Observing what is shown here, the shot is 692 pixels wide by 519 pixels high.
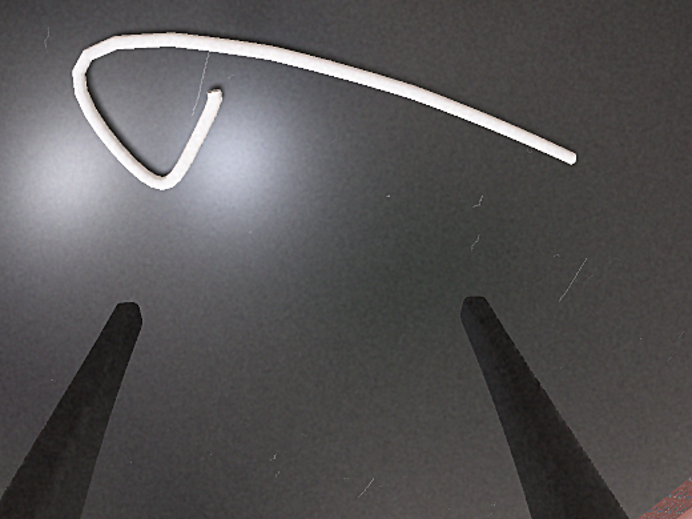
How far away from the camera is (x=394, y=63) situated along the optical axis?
0.644 feet

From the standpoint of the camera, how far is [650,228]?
259 millimetres

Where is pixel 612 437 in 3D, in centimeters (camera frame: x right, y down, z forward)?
(25.0, 16.5, 38.2)

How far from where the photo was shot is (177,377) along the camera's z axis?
28.2cm

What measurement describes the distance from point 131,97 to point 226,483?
0.301m

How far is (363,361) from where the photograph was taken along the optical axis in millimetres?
288

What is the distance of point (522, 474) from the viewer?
78 mm

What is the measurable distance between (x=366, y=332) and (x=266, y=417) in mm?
97

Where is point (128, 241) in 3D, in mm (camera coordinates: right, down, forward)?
(-111, -9, 229)

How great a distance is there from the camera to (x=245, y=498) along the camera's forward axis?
0.366 metres

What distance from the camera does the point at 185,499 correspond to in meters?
0.364

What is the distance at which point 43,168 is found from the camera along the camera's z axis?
0.201 metres

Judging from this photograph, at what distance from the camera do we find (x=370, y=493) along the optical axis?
0.376 metres

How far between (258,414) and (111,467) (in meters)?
0.150

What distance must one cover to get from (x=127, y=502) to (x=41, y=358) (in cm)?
18.5

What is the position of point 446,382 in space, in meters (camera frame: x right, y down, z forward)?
(0.067, 0.081, 0.307)
